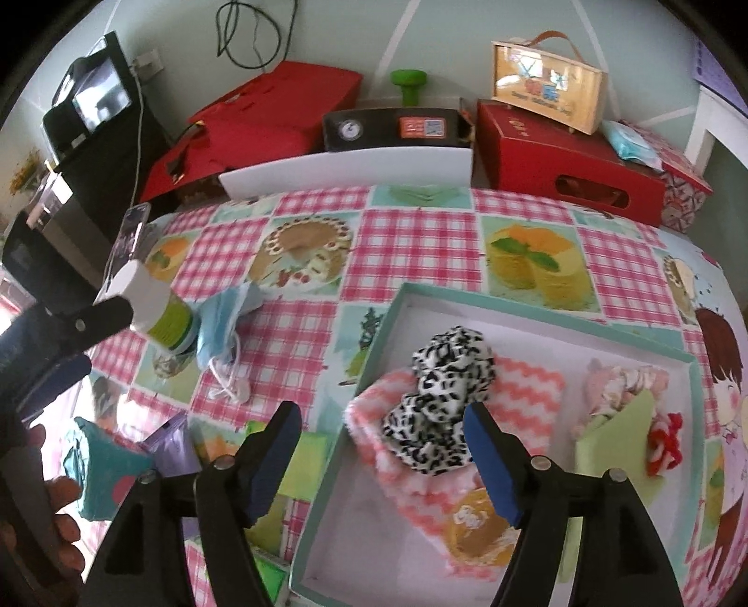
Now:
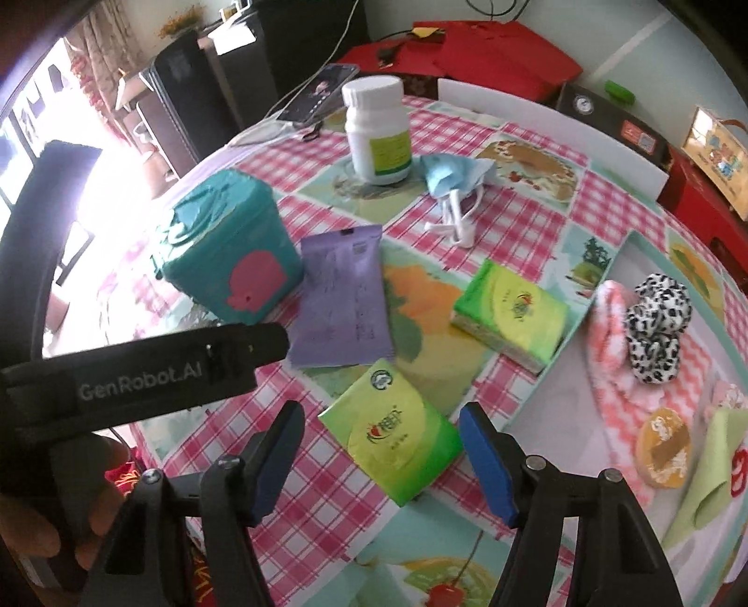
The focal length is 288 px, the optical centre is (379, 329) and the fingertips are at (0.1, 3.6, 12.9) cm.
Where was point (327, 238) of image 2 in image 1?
[158, 434]
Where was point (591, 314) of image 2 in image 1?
[350, 438]
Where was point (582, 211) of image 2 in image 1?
[358, 277]
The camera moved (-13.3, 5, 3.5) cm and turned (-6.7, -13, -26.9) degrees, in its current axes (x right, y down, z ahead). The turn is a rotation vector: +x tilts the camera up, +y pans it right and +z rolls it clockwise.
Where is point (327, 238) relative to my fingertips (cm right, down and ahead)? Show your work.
In image 1: (158, 434)
Lens distortion: too large to triangulate
Depth ≈ 20.5 cm
Right of the camera ≈ -3.8 cm
Down from the camera ≈ -6.8 cm
Offset = (right, down, depth) - fingertips = (-3.8, -6.8, 20.5) - (0.1, 3.6, 12.9) = (-3.9, -10.4, 7.6) cm
Would the fingertips close on that exact spot? no
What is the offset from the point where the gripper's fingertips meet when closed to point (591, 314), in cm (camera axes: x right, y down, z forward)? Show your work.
In image 1: (350, 438)
Lens distortion: too large to triangulate
Depth ≈ 14.1 cm
Right of the camera ≈ 13.0 cm
Down from the camera ≈ -0.9 cm
Offset = (right, down, depth) - fingertips = (13.0, -0.9, 14.1) - (0.1, 3.6, 12.9) = (12.9, -4.5, 1.2) cm
Would the fingertips close on that exact spot? no
